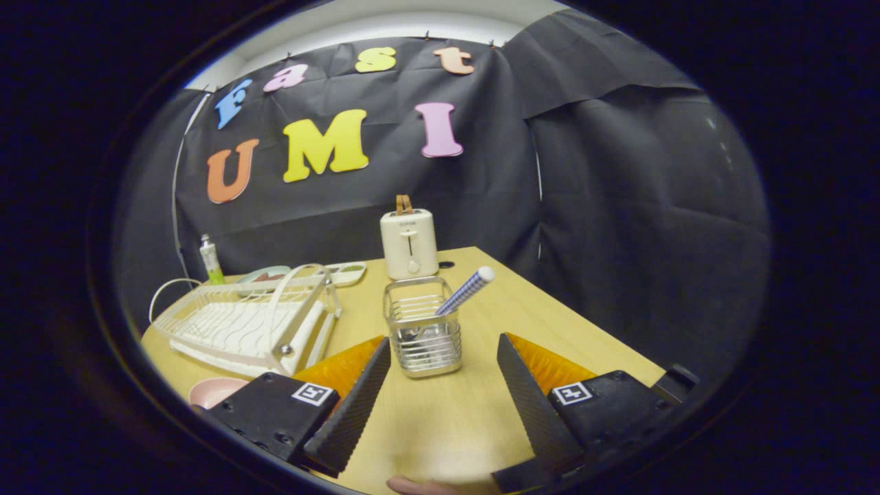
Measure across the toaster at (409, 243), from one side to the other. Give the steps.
True span ≈ 11.7 cm
Opposite edges: (383, 247), (435, 240)
Apparent span = √((435 - 383)² + (247 - 240)²) = 52 px
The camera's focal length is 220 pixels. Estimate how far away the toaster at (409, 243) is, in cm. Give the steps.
Distance from the camera = focal length · true span / apparent span = 220 · 11.7 / 52 = 49.5 cm
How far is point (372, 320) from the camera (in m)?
0.348
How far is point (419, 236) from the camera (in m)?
0.471
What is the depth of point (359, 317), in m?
0.359
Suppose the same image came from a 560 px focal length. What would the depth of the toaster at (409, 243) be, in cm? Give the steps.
Distance from the camera = focal length · true span / apparent span = 560 · 11.7 / 52 = 126.0 cm
